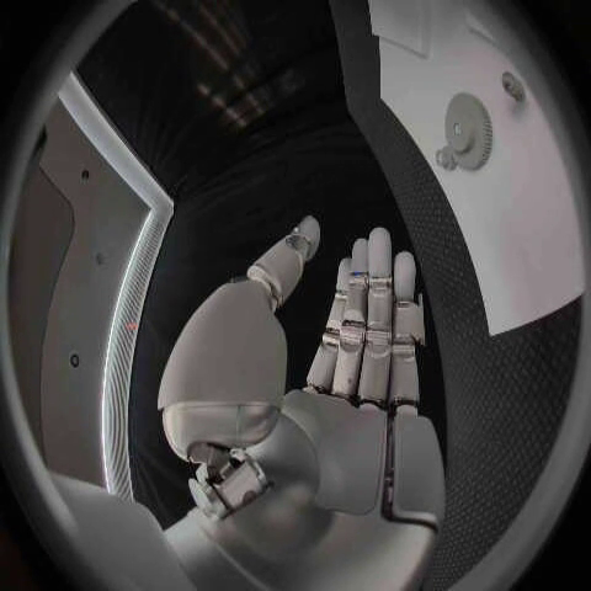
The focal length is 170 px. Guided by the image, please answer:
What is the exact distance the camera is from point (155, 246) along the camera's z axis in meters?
1.50

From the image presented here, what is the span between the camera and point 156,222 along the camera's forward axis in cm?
151.9

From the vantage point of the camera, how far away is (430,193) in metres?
0.18

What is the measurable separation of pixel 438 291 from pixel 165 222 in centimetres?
243.0

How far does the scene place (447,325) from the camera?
0.618 feet

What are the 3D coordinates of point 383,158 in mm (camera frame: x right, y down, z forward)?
(205, -263, 319)

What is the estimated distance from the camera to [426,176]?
18.0cm

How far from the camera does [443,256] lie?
0.596 ft

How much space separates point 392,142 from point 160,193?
8.031ft

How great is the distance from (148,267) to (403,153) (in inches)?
86.22

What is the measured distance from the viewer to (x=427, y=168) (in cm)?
17.1

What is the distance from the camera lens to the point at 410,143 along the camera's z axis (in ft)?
0.63

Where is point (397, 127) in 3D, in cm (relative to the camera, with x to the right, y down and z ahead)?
(18.1, -24.5, 21.4)

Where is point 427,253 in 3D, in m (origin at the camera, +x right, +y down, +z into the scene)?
(0.216, -0.057, 0.225)

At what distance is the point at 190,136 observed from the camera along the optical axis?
3.394 feet
